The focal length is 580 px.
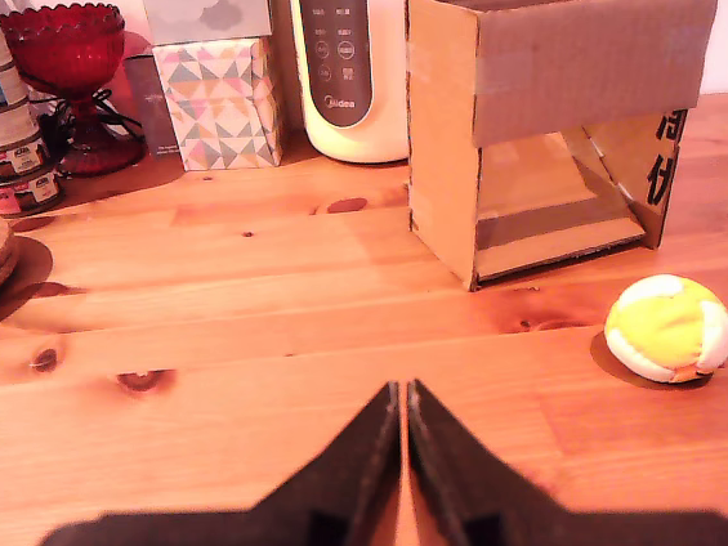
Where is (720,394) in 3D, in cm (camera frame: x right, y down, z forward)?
(18.1, 6.2, 29.3)

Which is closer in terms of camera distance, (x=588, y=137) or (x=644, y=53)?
(x=644, y=53)

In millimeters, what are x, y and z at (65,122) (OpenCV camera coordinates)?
(-325, -164, 644)

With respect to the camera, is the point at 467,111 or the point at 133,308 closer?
the point at 467,111

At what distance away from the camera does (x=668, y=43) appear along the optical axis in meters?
0.341

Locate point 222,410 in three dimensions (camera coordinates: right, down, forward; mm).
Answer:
(-76, 74, 317)

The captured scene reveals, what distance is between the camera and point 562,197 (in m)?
0.426

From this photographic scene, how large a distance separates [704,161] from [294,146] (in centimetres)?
40.5

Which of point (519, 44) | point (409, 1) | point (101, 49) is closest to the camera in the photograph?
point (519, 44)

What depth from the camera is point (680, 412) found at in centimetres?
28.5

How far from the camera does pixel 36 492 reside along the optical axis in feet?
0.925

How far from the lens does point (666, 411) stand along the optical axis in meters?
0.287

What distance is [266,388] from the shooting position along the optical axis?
1.076 feet

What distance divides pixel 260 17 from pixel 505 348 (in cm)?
40.5

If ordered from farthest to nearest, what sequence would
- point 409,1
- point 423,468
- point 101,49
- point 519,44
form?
1. point 101,49
2. point 409,1
3. point 519,44
4. point 423,468

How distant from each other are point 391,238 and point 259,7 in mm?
271

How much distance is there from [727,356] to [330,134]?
398 millimetres

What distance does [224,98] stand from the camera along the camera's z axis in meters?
0.577

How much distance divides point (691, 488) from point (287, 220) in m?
0.350

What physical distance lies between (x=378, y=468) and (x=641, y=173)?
38.6cm

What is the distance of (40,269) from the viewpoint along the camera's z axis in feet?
1.518

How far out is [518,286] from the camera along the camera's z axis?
1.252 ft
